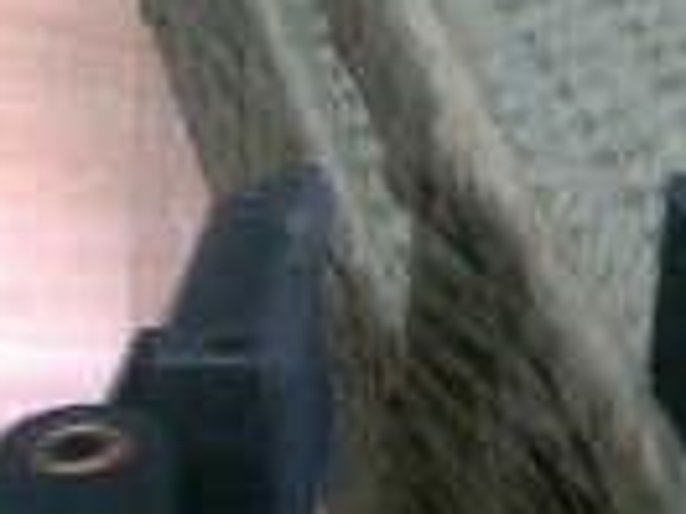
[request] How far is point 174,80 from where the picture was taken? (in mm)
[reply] 244 mm
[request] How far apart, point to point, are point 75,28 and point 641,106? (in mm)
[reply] 130 mm
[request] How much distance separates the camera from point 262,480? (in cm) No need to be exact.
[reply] 8 cm
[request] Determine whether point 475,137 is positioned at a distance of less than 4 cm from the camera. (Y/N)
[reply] N
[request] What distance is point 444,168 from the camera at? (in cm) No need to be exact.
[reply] 10 cm
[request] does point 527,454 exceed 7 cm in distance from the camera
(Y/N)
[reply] Y
